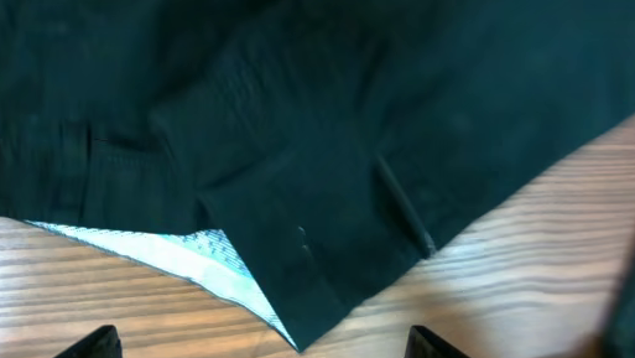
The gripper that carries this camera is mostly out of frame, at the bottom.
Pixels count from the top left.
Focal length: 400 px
offset to the black garment at pixel column 319, row 115, gripper frame = right: 31 mm, then up: 15 mm, then forward: 162 mm
